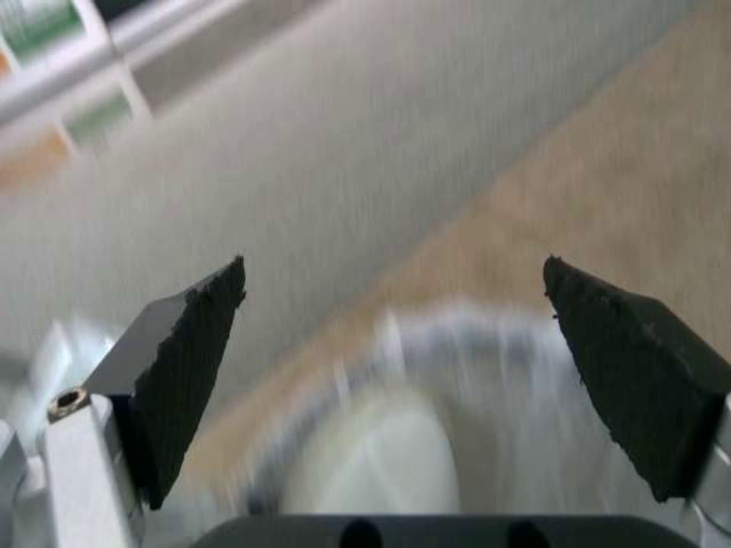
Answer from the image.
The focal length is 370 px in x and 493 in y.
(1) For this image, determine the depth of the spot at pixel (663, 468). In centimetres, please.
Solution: ~7.5 centimetres
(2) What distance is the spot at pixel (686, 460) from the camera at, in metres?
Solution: ~0.070 metres
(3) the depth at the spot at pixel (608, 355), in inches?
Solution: ~3.5 inches
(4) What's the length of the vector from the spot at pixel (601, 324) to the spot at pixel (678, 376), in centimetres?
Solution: ~2.3 centimetres
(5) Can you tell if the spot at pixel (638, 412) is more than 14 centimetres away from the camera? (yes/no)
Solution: no
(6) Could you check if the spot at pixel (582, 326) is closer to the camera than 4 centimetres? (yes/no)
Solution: no
